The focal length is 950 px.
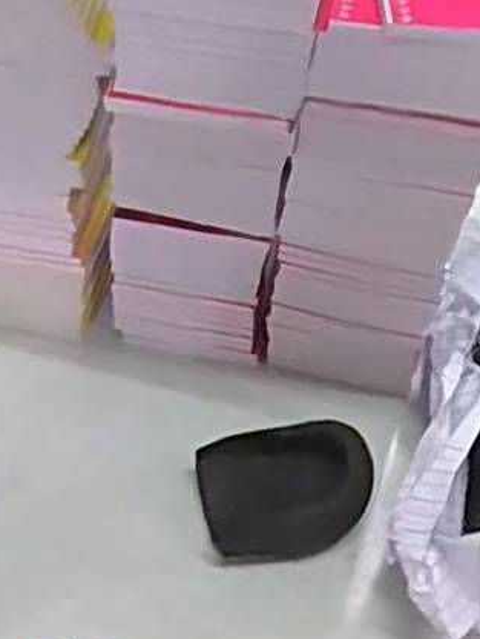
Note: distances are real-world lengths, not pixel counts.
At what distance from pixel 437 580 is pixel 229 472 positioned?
0.371ft

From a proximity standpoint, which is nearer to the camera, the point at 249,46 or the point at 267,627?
the point at 249,46

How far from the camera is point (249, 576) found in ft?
1.489

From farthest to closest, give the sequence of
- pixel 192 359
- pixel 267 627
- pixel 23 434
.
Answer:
pixel 192 359
pixel 23 434
pixel 267 627

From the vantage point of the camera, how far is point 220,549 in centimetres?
46.0

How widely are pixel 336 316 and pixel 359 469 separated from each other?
0.082 metres

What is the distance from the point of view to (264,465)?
0.474 meters

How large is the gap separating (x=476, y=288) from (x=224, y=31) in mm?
245

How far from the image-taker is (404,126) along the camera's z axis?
1.369 ft

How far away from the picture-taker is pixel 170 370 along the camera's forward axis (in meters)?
0.543

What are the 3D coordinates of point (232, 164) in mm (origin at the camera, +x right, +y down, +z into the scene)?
(-5, -77, 479)

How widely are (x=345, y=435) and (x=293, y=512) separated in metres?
0.047

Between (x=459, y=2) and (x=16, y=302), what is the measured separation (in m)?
0.291

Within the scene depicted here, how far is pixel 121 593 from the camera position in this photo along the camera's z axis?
1.444 feet

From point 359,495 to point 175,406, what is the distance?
0.113m

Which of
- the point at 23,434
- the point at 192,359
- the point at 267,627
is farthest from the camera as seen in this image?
the point at 192,359

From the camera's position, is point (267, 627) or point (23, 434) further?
point (23, 434)

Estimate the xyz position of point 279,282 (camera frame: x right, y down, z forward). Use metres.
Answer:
(0.020, -0.019, 0.492)

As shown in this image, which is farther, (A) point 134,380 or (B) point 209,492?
(A) point 134,380

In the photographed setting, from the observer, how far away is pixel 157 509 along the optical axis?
18.64 inches

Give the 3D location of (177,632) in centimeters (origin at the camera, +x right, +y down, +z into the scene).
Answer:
(-2.9, 14.4, 42.8)

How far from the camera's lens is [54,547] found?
0.454m

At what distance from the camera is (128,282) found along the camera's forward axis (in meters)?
0.521
